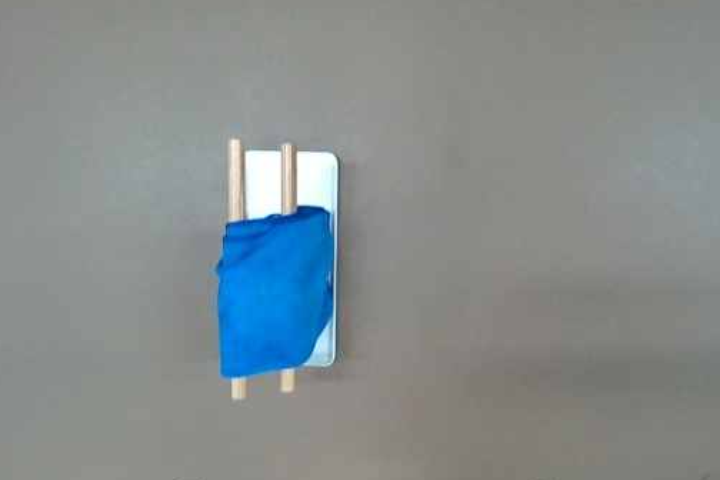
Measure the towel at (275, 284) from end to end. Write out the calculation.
Physical size ≈ 14.6 cm
Opposite edges: (273, 216), (278, 368)
Size in the image = √((278 - 273)² + (368 - 216)²) = 152 px
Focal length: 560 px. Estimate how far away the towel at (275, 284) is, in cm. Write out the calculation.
Depth = focal length × physical size / size in the image = 560 × 14.6 / 152 = 53.8 cm
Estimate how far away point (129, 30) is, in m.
0.604
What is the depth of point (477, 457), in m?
0.667
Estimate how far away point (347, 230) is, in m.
0.630
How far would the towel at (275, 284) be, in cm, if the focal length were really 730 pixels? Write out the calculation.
Depth = focal length × physical size / size in the image = 730 × 14.6 / 152 = 70.1 cm
